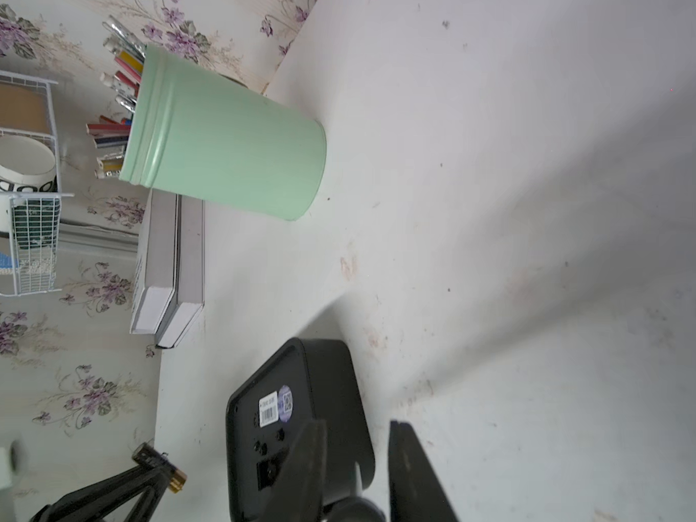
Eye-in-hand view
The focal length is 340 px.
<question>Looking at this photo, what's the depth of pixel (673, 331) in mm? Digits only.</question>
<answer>123</answer>
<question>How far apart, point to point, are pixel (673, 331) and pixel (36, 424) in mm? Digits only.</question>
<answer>903</answer>
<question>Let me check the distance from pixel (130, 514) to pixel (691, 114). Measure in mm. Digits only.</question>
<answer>421</answer>
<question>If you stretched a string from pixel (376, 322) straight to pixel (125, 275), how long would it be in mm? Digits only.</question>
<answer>809</answer>
